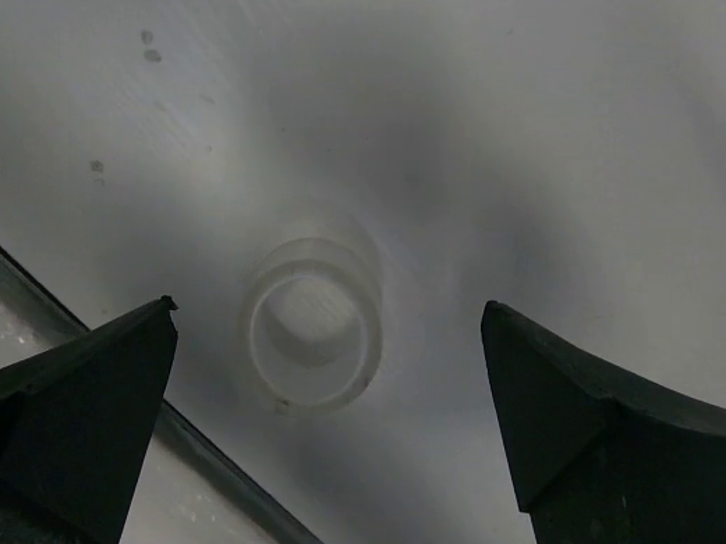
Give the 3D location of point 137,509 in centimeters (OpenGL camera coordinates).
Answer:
(-8.8, -9.3, -21.5)

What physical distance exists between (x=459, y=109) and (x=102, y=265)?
12.5 cm

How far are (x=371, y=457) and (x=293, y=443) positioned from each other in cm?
3.0

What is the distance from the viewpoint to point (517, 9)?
148 mm

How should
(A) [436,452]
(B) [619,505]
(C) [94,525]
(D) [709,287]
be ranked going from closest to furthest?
(B) [619,505]
(C) [94,525]
(D) [709,287]
(A) [436,452]

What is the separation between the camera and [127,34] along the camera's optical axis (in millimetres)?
149

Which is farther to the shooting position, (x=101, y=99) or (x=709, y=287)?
(x=709, y=287)

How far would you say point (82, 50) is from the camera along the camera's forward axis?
150 mm

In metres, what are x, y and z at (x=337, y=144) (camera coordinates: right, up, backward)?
(-0.008, 0.039, -0.163)

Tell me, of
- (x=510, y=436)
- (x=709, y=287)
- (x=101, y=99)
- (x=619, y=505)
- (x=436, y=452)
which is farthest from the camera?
(x=436, y=452)

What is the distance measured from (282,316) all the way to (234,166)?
5.4 cm

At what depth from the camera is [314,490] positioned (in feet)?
0.723

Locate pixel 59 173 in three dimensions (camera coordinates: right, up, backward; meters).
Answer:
(-0.095, 0.031, -0.165)

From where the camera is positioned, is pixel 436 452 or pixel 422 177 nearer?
pixel 422 177

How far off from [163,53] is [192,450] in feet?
0.470

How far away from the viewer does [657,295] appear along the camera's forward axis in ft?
0.608

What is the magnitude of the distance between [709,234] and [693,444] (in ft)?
0.467

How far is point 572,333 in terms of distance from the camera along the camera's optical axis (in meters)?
0.191

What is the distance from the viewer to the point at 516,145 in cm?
16.4

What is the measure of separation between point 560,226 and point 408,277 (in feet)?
0.167

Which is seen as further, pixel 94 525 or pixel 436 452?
pixel 436 452

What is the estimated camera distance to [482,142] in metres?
0.163

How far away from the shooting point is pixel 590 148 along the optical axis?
16.4cm
